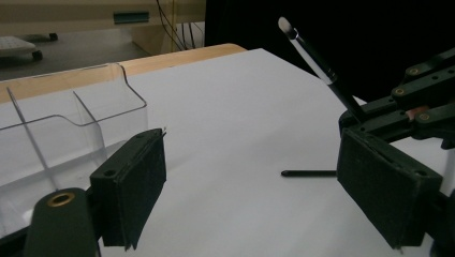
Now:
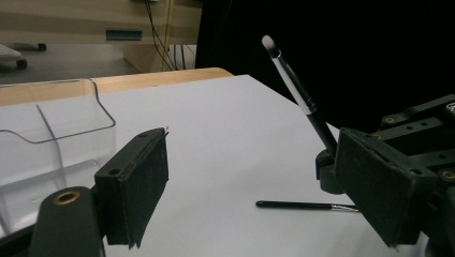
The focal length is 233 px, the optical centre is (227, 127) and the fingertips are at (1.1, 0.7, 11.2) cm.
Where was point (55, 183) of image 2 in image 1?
[95, 163]
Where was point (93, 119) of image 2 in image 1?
[126, 101]
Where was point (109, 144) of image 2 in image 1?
[143, 123]
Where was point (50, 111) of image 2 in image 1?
[86, 96]
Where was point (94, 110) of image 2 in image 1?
[125, 93]
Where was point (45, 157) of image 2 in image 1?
[90, 139]
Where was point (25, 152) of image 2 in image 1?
[73, 134]
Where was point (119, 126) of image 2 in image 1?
[149, 107]
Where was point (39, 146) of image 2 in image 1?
[84, 128]
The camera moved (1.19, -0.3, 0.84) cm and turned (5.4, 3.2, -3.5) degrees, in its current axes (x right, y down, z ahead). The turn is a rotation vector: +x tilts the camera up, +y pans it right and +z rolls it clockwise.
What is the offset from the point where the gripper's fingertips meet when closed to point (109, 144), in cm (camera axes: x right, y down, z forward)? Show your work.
Match in image 1: (143, 123)
Lens distortion: small
With the camera's turn undone = (143, 123) rotated by (-5.4, -3.2, 3.5) degrees = (128, 139)
Disparity in x = 128 - 109 = 19 px
Pixels from centre = 128 - 227 = -99 px
Depth = (focal length * move right - pixels from centre * move ahead) / disparity = (233 * 1.19 - (-99) * 0.84) / 19 = (277.27 - (-83.16)) / 19 = 360.43 / 19 = 19.0 cm
Right of the camera = (x - centre x) * depth / focal length = (109 - 227) * 19.0 / 233 = -9.6 cm
Down from the camera = (y - centre y) * depth / focal length = (144 - 127) * 19.0 / 233 = 1.4 cm
From the fingertips = (right, down, depth) - fingertips = (-9.6, 1.4, 19.0) - (1.1, 0.7, 11.2) = (-10.7, 0.7, 7.8) cm
Between the fingers? no
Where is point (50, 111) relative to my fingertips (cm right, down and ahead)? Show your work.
Match in image 1: (86, 96)
Lens distortion: small
With the camera's turn undone = (86, 96) rotated by (-5.4, -3.2, 3.5) degrees = (71, 108)
Disparity in x = 71 - 50 = 21 px
Pixels from centre = 71 - 227 = -156 px
Depth = (focal length * move right - pixels from centre * move ahead) / disparity = (233 * 1.19 - (-156) * 0.84) / 21 = (277.27 - (-131.04)) / 21 = 408.31 / 21 = 19.4 cm
Right of the camera = (x - centre x) * depth / focal length = (50 - 227) * 19.4 / 233 = -14.7 cm
Down from the camera = (y - centre y) * depth / focal length = (111 - 127) * 19.4 / 233 = -1.3 cm
From the fingertips = (right, down, depth) - fingertips = (-14.7, -1.3, 19.4) - (1.1, 0.7, 11.2) = (-15.8, -2.0, 8.2) cm
Between the fingers? no
